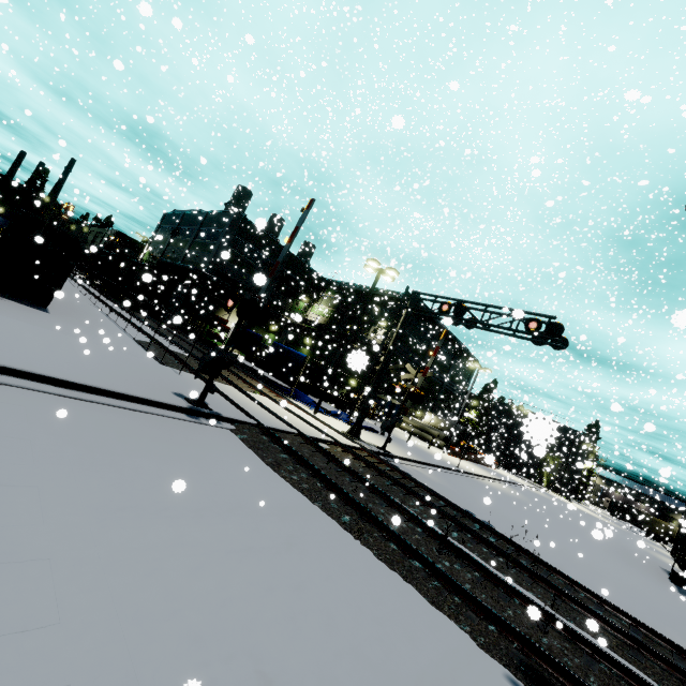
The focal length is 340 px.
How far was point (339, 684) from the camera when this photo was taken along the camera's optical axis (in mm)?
3637

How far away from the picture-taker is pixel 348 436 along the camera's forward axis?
18250 millimetres

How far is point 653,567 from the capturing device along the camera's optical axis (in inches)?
968

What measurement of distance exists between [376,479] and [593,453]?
276 ft

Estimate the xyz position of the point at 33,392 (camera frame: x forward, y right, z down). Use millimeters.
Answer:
(7109, -6410, 1033)

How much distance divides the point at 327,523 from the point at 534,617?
3943mm

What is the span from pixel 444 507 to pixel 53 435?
12.4 meters

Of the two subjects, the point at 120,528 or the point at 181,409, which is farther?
the point at 181,409

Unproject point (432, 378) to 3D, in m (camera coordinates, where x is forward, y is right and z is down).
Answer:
(48.72, 12.71, 5.10)

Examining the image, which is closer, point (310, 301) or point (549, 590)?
point (549, 590)

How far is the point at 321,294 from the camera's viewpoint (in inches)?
1950

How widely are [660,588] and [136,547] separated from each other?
2533 centimetres

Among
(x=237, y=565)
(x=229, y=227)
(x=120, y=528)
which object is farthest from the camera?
(x=229, y=227)

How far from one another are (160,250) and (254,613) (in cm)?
5675

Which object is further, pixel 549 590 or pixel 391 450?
pixel 391 450

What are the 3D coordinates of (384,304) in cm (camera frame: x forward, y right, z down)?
(4256, 512, -472)

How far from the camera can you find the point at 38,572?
131 inches

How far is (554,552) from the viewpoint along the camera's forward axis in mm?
14742

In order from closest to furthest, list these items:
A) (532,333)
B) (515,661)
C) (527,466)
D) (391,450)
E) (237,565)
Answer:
(237,565)
(515,661)
(532,333)
(391,450)
(527,466)

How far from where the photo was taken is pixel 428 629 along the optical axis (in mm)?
5281

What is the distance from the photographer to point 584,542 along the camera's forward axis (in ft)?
69.8

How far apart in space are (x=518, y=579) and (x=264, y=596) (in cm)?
809

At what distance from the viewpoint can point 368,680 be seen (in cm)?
386
